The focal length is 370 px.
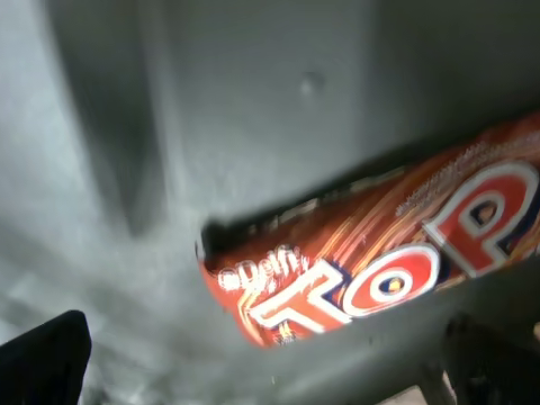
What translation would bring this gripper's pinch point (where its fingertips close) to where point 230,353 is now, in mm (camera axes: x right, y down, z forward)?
(-14, 29, 56)

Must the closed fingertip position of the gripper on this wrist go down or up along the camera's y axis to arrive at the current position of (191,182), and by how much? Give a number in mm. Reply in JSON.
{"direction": "up", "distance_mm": 40}

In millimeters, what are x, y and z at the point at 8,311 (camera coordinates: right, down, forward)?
(-95, 39, 129)

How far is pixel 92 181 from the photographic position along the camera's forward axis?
4.13 inches

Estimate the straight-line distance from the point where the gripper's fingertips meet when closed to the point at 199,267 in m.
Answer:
0.04

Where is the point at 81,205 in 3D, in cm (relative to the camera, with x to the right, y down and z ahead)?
(-5.7, 0.1, 10.9)

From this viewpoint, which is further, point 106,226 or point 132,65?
point 106,226

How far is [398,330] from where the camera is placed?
14.9cm

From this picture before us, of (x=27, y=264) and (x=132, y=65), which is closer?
(x=132, y=65)

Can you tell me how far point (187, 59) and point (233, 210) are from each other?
4.6 cm

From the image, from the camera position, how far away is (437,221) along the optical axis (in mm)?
102

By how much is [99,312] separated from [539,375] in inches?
5.13

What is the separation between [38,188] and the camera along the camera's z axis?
105 millimetres

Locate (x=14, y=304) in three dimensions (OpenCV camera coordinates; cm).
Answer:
(-9.1, 3.6, 12.7)

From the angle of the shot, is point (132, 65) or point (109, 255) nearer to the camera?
point (132, 65)

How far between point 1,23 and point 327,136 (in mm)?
84

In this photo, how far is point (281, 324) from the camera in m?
0.12

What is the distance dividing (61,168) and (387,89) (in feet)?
0.30

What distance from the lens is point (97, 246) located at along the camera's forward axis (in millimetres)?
117

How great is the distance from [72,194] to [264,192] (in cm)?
5.7

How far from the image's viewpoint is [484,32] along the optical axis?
9.2 centimetres

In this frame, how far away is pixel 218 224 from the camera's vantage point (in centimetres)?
11.6

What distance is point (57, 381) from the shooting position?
0.280 ft

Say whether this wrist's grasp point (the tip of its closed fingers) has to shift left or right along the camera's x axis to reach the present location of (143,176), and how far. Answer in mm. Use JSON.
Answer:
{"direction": "left", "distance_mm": 34}

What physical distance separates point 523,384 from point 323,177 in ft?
0.22
